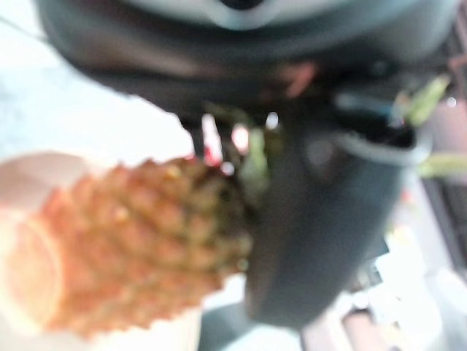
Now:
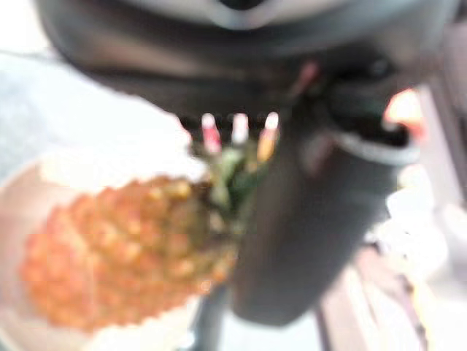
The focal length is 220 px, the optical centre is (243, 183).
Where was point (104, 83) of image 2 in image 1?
on the gripper
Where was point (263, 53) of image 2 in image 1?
on the gripper
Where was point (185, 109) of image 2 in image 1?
on the gripper
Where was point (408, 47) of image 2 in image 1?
on the gripper
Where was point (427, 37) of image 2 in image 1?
on the gripper
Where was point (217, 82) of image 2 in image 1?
on the gripper
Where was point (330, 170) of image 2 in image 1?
on the gripper
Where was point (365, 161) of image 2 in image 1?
on the gripper
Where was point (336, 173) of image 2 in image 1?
on the gripper
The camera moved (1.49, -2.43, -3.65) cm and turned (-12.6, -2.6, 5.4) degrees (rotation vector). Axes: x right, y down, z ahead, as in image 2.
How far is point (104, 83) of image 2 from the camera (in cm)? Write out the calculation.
Same point in image 1: it moves with the camera, so can't triangulate
Depth ≈ 5.5 cm
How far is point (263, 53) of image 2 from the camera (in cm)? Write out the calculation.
Same point in image 1: it moves with the camera, so can't triangulate
Depth ≈ 4.7 cm
